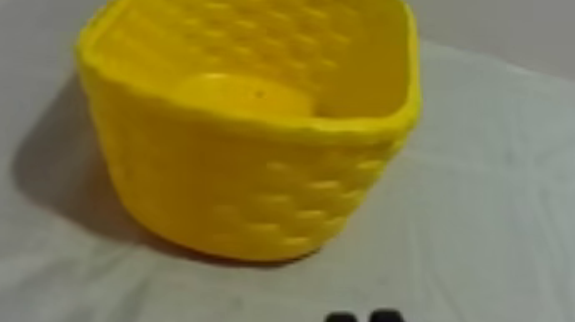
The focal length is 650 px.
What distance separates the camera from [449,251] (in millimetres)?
424

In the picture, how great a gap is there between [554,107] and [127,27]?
43.7cm

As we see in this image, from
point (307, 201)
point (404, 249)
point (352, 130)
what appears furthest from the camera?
point (404, 249)

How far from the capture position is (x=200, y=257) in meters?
0.38

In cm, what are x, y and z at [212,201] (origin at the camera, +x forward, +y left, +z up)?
(34.0, 4.0, -2.1)

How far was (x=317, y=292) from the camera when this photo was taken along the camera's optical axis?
37.4 cm

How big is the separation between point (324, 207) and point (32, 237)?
17.5 cm

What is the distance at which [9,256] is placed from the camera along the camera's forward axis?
0.35 metres

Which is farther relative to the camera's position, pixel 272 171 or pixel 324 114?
pixel 324 114

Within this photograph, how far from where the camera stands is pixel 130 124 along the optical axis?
0.32 m

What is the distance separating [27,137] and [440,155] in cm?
32.0

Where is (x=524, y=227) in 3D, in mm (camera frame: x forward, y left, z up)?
(461, -177, -49)

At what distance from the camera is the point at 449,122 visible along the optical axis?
0.56 m

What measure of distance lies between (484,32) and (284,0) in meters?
0.28

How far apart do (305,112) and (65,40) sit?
0.741ft

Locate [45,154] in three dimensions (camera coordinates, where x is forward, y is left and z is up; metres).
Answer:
(0.424, 0.167, 0.006)

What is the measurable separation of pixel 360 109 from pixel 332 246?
0.11 meters

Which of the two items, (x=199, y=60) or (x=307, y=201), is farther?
(x=199, y=60)

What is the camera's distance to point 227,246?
1.201 feet

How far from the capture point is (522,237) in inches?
17.72

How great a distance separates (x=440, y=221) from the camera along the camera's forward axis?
44.8 cm

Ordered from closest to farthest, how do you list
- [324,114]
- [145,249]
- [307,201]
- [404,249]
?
[307,201] → [145,249] → [404,249] → [324,114]
